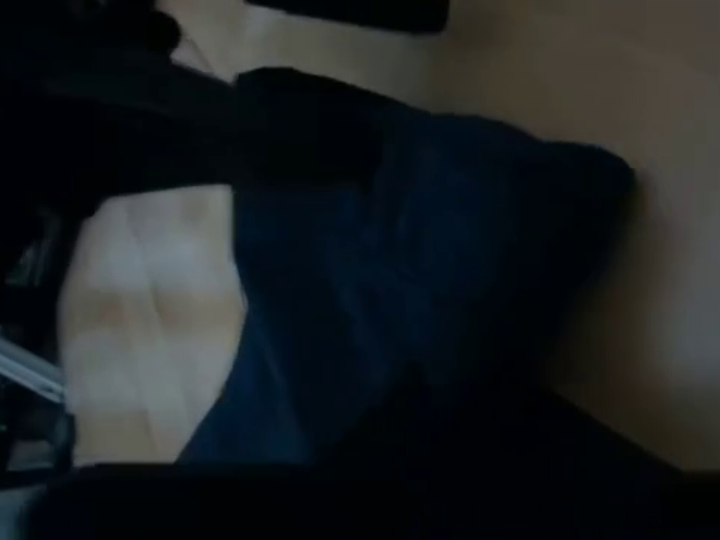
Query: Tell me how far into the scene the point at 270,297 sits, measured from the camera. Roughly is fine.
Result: About 16 cm.
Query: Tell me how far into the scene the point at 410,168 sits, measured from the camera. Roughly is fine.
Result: About 13 cm.
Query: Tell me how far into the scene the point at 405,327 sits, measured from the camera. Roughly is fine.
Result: About 13 cm.
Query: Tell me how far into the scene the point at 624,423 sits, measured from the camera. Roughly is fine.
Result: About 10 cm.
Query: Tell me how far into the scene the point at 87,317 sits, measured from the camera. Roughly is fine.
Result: About 43 cm.
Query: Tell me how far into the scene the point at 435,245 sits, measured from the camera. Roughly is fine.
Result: About 12 cm.
